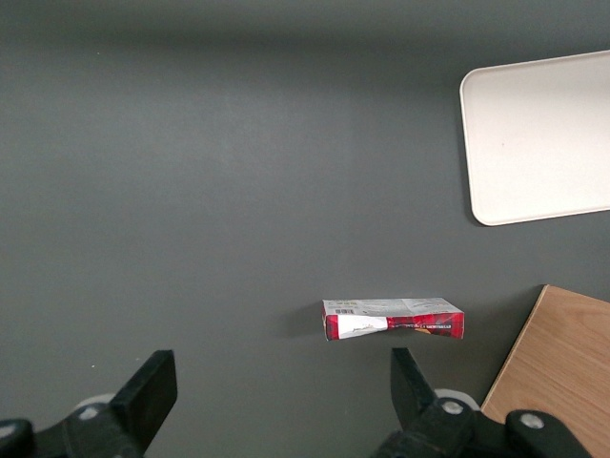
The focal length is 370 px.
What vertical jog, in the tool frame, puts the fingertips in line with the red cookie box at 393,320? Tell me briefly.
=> It's 14.0 cm down in the gripper's frame.
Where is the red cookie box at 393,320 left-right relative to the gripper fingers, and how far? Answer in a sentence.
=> The arm's lateral step to align the jaws with the red cookie box at 393,320 is 14.2 cm right.
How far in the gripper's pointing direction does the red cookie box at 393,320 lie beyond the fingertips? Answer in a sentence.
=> Along the gripper's pointing direction, the red cookie box at 393,320 lies ahead of the fingertips by 37.1 cm.
